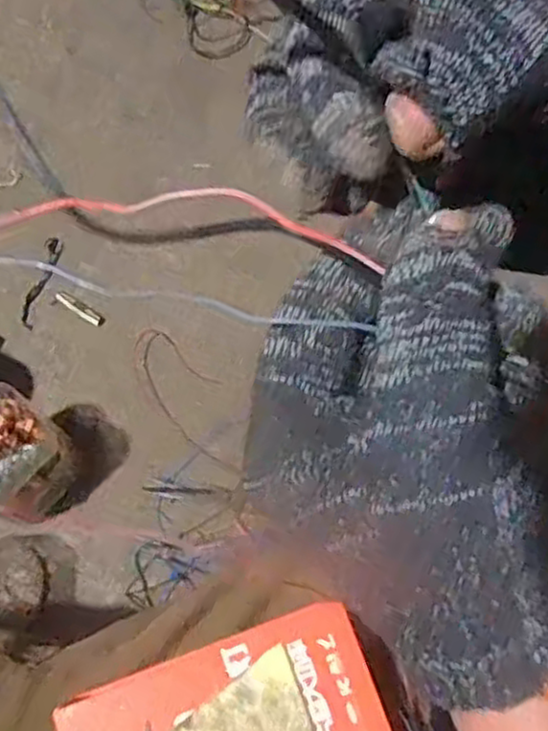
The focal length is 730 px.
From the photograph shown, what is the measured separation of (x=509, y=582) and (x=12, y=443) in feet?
1.968

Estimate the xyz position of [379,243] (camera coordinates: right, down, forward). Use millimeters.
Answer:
(28, -33, 195)

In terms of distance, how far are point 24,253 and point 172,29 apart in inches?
14.90

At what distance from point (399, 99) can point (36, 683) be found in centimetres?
40.9

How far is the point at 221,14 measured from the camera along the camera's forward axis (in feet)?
3.214

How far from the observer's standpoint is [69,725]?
1.127ft

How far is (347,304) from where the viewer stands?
195mm

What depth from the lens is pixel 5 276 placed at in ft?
2.826

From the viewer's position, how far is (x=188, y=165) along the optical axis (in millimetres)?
941

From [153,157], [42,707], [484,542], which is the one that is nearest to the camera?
[484,542]

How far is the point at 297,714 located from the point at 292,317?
0.799ft

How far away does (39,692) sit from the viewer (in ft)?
1.426

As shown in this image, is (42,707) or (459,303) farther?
(42,707)

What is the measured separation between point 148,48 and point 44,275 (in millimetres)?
362

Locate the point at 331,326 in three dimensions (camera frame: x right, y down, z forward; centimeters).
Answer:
(1.5, -1.0, 19.5)

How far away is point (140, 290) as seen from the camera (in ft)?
2.854

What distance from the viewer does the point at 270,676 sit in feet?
1.177

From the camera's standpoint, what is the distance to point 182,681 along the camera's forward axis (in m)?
0.356

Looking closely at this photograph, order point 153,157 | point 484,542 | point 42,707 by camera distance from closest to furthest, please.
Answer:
point 484,542, point 42,707, point 153,157

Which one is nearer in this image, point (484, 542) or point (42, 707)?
point (484, 542)

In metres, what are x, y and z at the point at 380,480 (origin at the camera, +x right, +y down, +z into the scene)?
(0.026, 0.029, 0.183)

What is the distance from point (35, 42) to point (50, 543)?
67.6 centimetres

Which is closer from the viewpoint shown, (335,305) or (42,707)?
(335,305)
